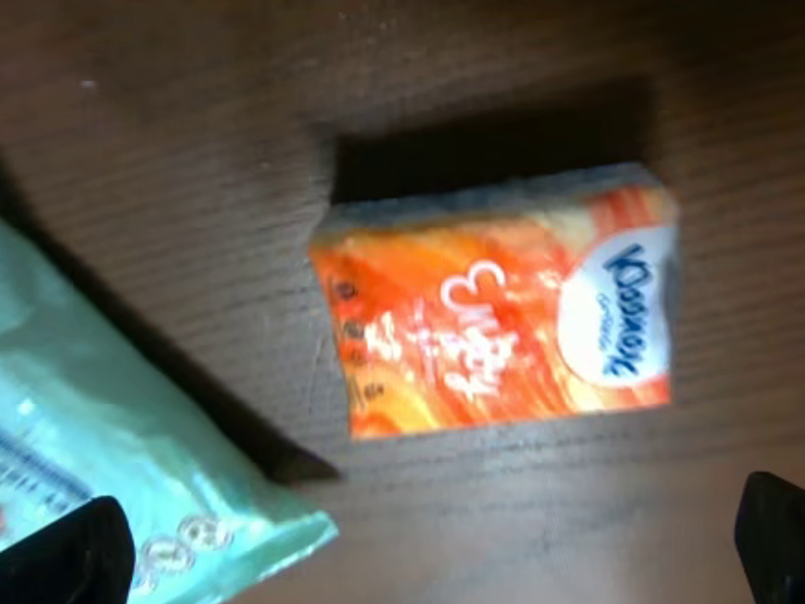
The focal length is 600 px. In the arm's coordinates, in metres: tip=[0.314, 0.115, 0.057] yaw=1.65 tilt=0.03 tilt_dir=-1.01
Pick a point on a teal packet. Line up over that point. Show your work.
Teal packet: at (15, 417)
Going straight down, the gripper lands at: (426, 407)
Gap right in the image ≈ -0.095 m
Gap up in the image ≈ -0.008 m
Image right, in the arm's axes = (cos(yaw), sin(yaw)) = (cos(1.65), sin(1.65)) = (-0.079, 0.997)
Image up, in the arm's axes = (-sin(yaw), cos(yaw)) = (-0.997, -0.079)
Move = gap right × image right + gap up × image up = -0.095 × (-0.079, 0.997) + (-0.008) × (-0.997, -0.079) = (0.015, -0.094) m
Target = tip + move = (0.314, 0.115) + (0.015, -0.094) = (0.329, 0.021) m
Distance to move = √(0.015² + (-0.094)²) = 0.095 m
Lined up before the move (within 0.02 m)? 0.095 ≥ 0.02, so no
